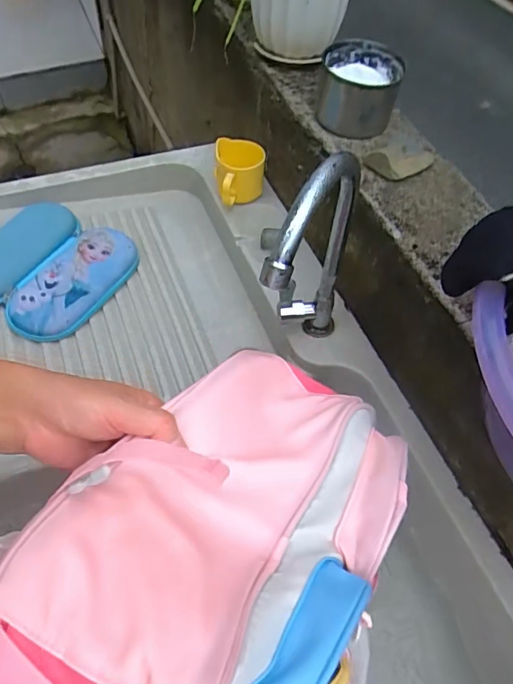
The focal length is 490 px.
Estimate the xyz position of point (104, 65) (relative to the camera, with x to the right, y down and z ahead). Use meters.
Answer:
(-0.573, -1.041, 1.839)

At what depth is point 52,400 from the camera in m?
0.32

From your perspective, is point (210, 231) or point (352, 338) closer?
point (352, 338)

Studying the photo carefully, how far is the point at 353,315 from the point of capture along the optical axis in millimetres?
677

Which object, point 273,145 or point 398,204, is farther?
point 273,145

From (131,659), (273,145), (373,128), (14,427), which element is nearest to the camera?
(131,659)

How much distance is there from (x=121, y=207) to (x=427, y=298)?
543mm

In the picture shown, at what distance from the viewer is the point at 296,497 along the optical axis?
0.36 meters

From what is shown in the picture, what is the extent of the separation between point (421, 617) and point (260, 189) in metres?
0.65

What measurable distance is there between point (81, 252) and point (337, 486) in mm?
530

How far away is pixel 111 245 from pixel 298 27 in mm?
414

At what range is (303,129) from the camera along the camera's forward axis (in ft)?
2.19

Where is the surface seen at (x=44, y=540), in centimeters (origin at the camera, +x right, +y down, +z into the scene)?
(-11.2, 10.5, 25.9)

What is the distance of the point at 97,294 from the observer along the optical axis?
688 mm

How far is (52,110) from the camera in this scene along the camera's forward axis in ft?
6.29

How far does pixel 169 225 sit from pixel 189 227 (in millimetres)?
34

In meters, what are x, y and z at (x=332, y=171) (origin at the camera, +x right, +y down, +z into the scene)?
(0.059, -0.133, 0.381)

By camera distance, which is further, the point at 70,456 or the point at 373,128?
the point at 373,128

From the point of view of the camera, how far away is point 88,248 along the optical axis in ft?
2.37

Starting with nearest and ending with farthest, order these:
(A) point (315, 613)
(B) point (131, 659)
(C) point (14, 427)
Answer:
(B) point (131, 659), (A) point (315, 613), (C) point (14, 427)

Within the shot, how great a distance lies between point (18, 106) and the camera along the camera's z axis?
190.5cm

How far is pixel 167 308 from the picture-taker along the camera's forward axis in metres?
0.74

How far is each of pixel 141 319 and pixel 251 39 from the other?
47.0 cm
